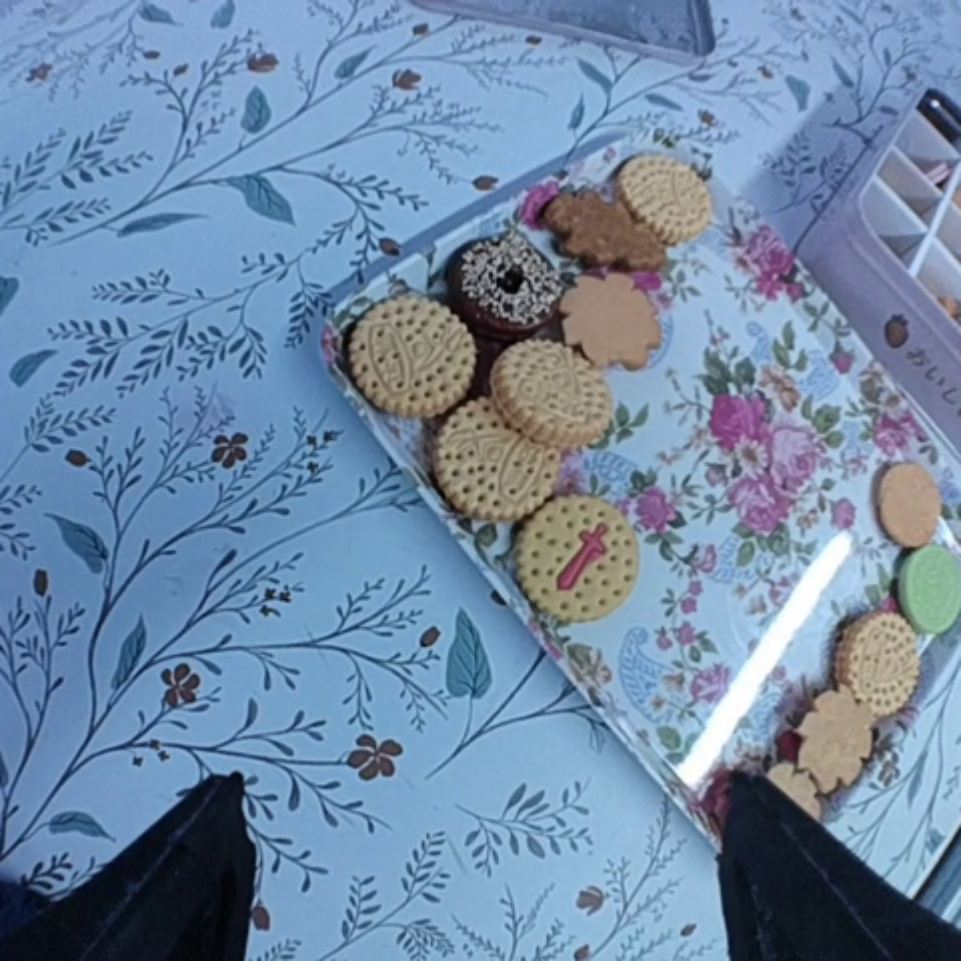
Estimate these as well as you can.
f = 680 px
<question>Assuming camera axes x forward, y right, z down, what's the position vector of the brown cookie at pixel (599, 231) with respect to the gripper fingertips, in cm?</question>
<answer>18.9, 5.0, -15.6</answer>
